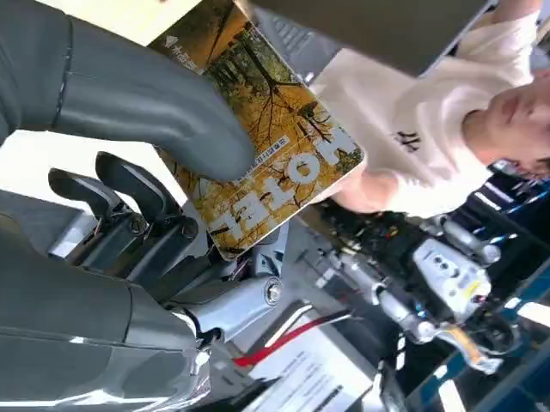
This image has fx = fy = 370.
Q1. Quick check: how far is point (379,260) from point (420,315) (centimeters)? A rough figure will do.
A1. 36

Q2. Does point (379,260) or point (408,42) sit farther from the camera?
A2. point (379,260)

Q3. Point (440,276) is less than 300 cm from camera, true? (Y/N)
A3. Y

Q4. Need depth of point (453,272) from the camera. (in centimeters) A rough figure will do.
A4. 189

